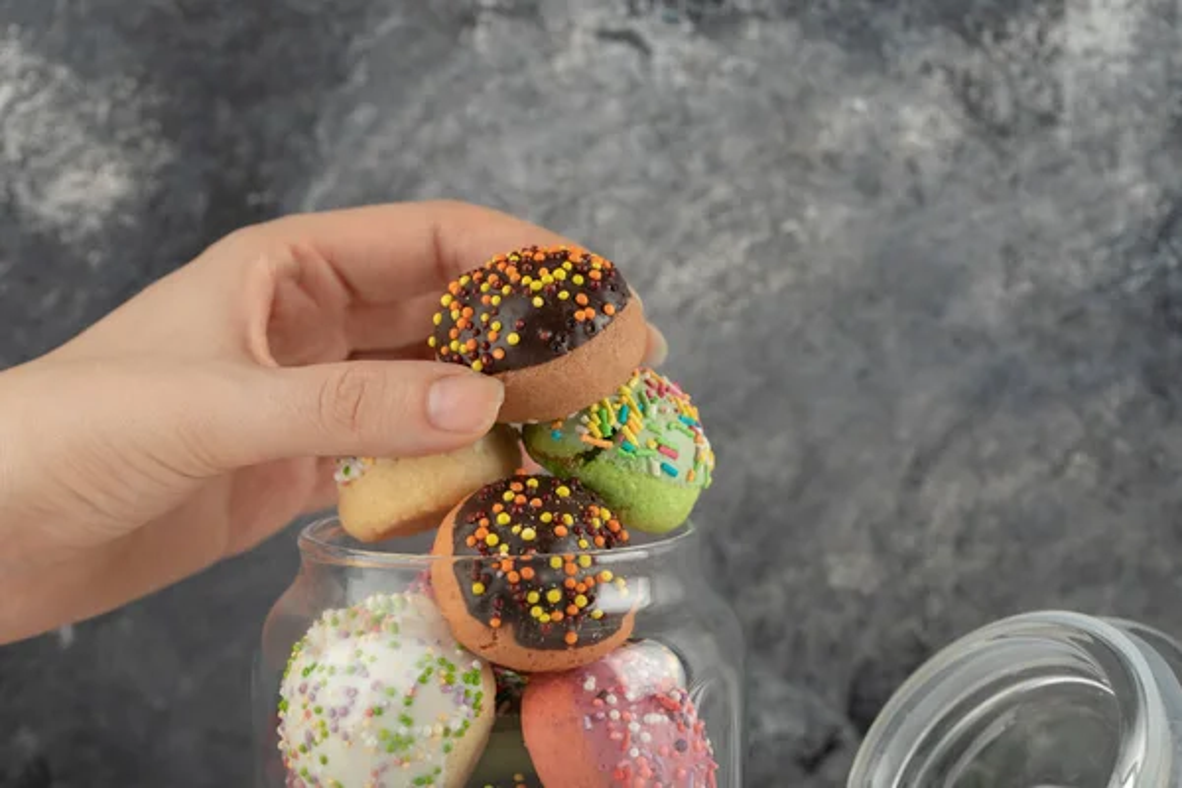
Check which of the spot at pixel (1054,463) and the mini donut near (544,329) is farther from the camera.
Answer: the spot at pixel (1054,463)
What's the as-the-crow-flies distance from the glass jar rim near (375,558) to the green glazed donut near (633,452)?
Answer: 6.0 cm
The spot at pixel (489,308) vs the spot at pixel (509,129): is the first one farther from the camera?
Answer: nope
Distance of the glass jar rim near (375,558) from the lens?
Answer: 41.0 cm
I'd like the distance from the camera to the green glazed donut near (633,452).
Answer: 42.6 cm
Tell me the distance from the camera to the spot at pixel (129,668).
Answer: 57.5 cm
